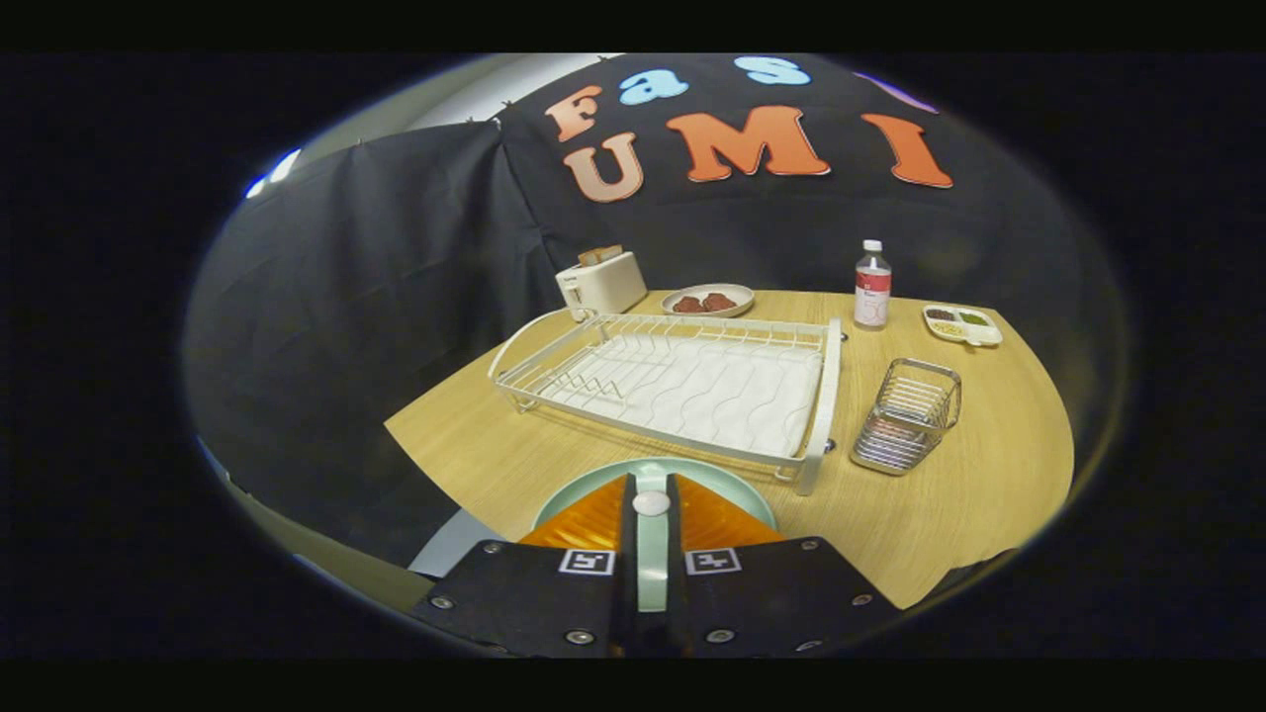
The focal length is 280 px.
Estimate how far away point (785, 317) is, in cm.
51.7
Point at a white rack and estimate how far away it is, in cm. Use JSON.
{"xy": [705, 382], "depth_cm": 39.6}
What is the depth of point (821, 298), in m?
0.54
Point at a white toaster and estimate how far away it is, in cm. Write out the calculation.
Pixel: (604, 288)
Edges: (596, 264), (608, 312)
Span in pixels = √((608 − 596)² + (312 − 264)²) = 49 px
Real span ≈ 12.6 cm
Distance from the camera = focal length × real span / span in pixels = 280 × 12.6 / 49 = 72.0 cm
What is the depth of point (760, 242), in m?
0.61
